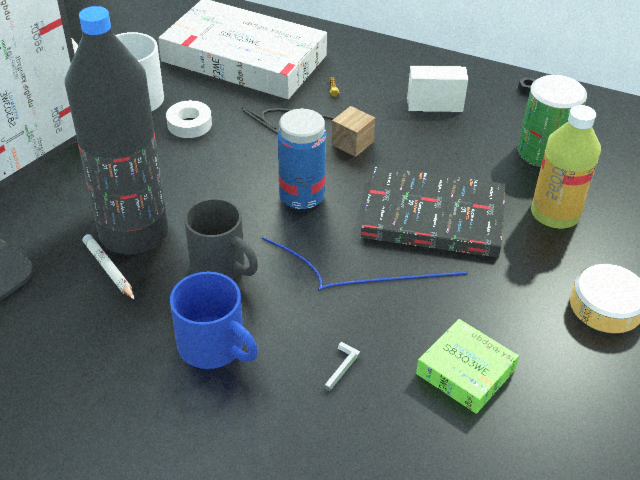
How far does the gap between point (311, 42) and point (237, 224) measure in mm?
453

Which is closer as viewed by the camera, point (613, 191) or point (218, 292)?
point (218, 292)

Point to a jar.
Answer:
(301,158)

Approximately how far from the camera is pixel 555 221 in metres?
1.146

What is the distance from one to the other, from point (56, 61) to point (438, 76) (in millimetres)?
539

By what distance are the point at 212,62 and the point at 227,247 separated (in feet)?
1.414

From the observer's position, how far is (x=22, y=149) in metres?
1.075

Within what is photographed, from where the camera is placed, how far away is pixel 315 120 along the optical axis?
1.102 m

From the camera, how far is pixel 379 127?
4.260ft

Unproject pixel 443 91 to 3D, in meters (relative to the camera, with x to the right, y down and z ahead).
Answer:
(0.181, -0.217, 1.302)

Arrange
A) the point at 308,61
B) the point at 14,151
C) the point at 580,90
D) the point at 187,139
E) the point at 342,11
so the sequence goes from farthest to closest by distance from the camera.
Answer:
the point at 342,11 → the point at 308,61 → the point at 187,139 → the point at 580,90 → the point at 14,151

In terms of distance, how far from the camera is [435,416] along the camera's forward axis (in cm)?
94.4

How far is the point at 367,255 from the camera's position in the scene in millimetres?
1112

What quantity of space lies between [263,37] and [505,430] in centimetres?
74.1

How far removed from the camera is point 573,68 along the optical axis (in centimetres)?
160.5

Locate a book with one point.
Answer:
(435, 211)

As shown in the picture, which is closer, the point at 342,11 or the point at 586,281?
the point at 586,281

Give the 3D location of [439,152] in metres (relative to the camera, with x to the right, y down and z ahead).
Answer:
(0.169, -0.124, 1.260)

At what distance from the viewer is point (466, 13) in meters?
1.619
